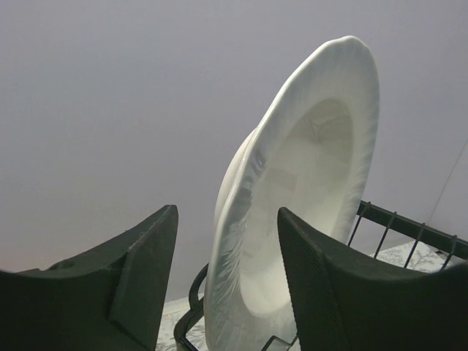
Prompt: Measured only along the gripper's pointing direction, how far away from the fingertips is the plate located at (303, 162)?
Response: Approximately 5.6 centimeters.

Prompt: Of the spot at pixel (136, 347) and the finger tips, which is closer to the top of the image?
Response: The finger tips.

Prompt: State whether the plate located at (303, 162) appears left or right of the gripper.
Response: Right.

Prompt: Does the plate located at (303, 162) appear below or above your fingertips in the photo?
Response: Above.

